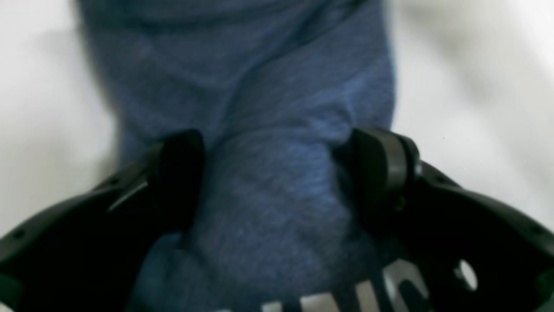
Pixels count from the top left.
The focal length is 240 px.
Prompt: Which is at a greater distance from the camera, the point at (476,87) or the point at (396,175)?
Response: point at (476,87)

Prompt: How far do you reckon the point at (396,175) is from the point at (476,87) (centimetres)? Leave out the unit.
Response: 11.7

